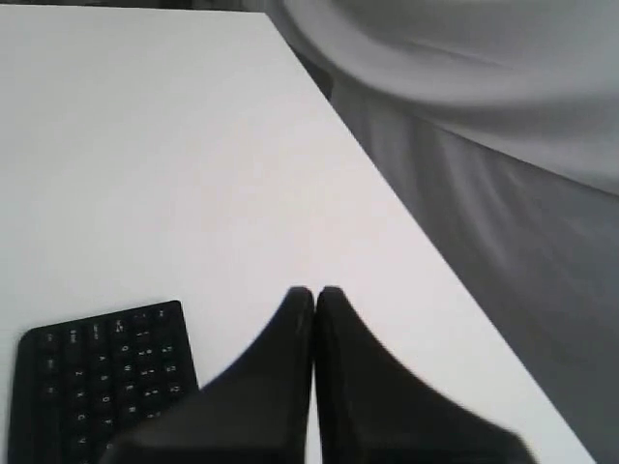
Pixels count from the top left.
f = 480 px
Q: Is the spot at pixel column 158, row 137 more remote from the camera than the spot at pixel column 120, row 392? Return JSON.
A: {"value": true}
Q: Is distance camera to the spot at pixel column 212, row 217 smaller than 1400 mm? Return JSON.
A: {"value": true}
Q: Taking depth into account, what's the distance between the spot at pixel column 547, row 105 and the spot at pixel column 212, row 217 (millimetres)? Return JSON.
A: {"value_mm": 773}
